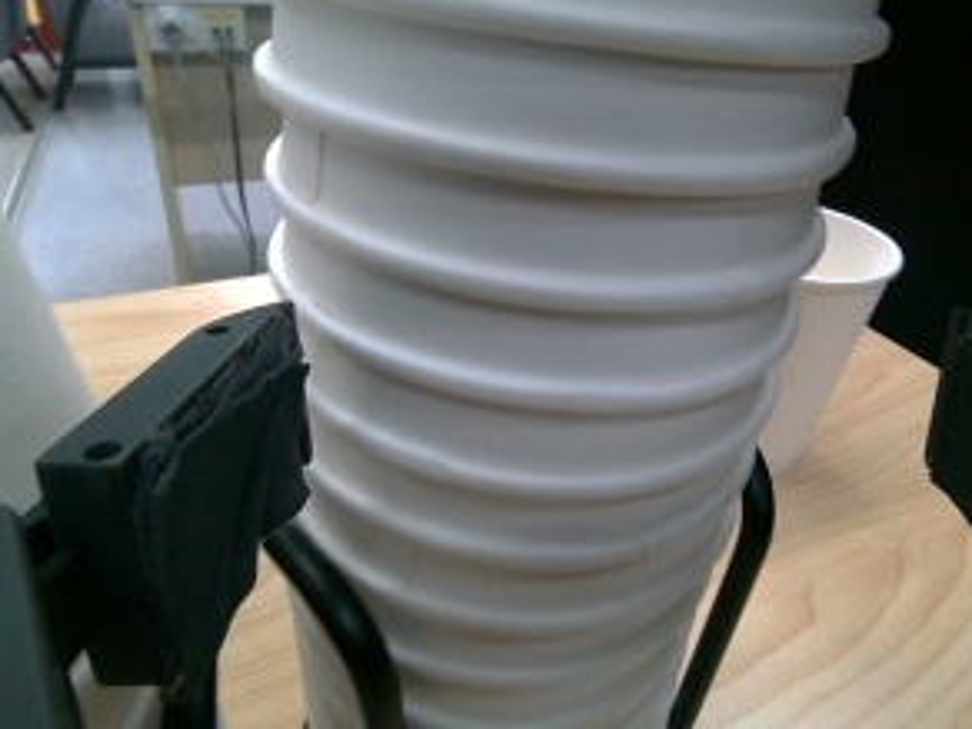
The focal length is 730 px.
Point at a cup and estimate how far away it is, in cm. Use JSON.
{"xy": [843, 287], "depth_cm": 27.0}
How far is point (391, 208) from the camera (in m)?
0.084
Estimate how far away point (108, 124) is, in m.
2.882
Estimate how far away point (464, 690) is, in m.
0.117
